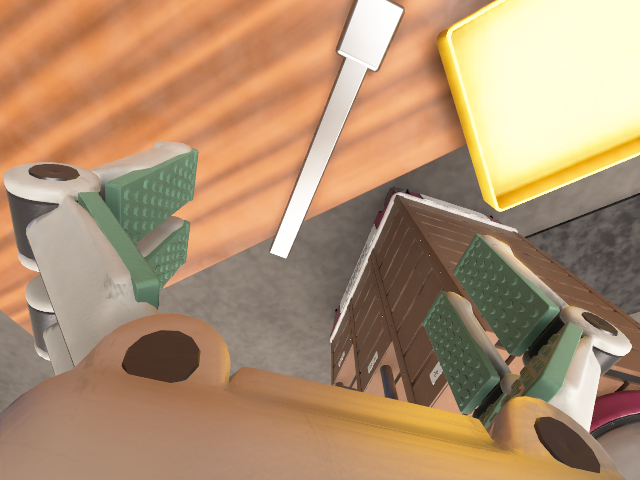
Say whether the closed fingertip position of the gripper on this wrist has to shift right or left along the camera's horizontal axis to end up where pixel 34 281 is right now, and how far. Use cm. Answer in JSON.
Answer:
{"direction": "left", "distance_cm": 7.4}

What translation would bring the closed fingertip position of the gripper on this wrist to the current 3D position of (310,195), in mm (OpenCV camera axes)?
(-14, -59, 250)

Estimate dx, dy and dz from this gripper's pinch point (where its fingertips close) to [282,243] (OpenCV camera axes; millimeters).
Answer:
(-53, 2, 283)

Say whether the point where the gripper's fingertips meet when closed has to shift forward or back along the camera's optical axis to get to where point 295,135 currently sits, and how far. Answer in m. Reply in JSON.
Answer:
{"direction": "forward", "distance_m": 0.225}

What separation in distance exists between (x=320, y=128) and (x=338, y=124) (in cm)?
2.1

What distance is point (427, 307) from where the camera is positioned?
66.7 cm

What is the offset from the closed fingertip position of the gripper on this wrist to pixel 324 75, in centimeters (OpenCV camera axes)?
(0.2, -17.8, 19.6)

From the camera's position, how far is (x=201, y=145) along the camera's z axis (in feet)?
1.192

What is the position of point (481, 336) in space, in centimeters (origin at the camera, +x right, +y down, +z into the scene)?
(6.0, 3.6, 11.4)

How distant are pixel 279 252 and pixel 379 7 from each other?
29.3 centimetres

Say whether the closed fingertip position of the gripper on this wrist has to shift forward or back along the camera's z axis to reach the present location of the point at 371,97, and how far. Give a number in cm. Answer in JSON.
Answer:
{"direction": "forward", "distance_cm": 20.4}

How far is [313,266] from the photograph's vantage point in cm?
144.3

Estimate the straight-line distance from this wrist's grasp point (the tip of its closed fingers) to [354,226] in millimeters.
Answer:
1221

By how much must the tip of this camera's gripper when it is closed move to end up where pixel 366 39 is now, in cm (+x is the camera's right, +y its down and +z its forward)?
(4.3, -20.1, 17.1)

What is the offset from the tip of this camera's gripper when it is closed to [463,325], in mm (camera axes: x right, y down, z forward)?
(53, 30, -11)

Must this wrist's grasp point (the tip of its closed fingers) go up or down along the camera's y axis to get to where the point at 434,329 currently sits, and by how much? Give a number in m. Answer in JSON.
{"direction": "down", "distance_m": 0.036}

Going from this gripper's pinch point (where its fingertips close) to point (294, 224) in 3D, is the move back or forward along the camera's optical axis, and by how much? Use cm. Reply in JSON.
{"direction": "forward", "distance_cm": 26.9}

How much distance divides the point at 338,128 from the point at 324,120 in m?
0.018

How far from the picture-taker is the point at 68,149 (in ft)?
1.217

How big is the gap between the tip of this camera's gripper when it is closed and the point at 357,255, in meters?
1.291
